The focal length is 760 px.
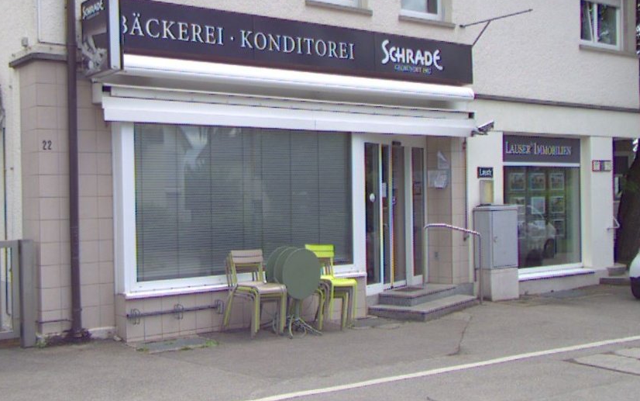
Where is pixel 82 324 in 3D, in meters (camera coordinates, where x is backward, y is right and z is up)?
(-8.36, -2.69, -1.36)

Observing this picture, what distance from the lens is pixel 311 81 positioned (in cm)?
1053

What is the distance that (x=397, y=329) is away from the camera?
382 inches

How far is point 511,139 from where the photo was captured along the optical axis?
1455 cm

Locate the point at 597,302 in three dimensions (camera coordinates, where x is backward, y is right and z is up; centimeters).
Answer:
(-1256, 407, -148)

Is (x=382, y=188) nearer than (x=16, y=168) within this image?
No

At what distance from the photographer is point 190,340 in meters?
8.39

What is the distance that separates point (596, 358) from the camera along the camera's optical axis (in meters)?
8.39

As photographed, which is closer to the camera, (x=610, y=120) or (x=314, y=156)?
(x=314, y=156)

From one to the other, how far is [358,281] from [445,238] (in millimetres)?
2331

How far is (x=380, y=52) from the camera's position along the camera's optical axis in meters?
11.6

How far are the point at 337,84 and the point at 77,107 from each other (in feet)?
13.0

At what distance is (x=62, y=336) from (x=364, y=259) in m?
6.51

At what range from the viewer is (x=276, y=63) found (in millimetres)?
10168

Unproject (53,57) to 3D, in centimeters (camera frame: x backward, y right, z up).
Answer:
(-821, -296, 155)

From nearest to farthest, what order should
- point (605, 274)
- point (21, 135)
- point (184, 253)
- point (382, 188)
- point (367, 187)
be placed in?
point (21, 135) → point (184, 253) → point (382, 188) → point (367, 187) → point (605, 274)

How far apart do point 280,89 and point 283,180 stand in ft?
3.95

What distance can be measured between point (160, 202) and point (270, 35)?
2690 mm

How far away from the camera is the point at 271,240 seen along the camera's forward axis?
10456 millimetres

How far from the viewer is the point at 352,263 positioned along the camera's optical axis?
1120cm

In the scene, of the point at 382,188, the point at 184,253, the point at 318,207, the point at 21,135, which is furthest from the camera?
the point at 382,188

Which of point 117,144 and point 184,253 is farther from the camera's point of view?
point 184,253

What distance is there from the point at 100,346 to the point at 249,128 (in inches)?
135
